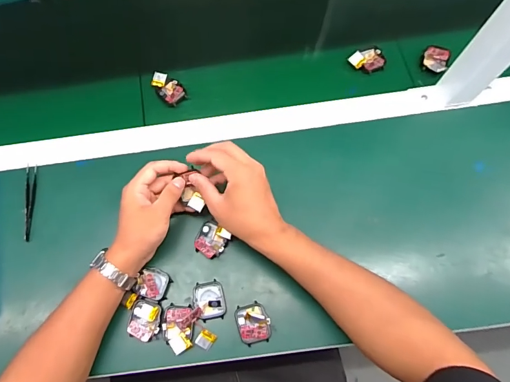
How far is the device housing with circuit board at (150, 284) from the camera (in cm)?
46.9
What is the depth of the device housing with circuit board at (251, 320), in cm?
44.1
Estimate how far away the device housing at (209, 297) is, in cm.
45.8
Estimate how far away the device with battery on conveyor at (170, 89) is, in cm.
55.5
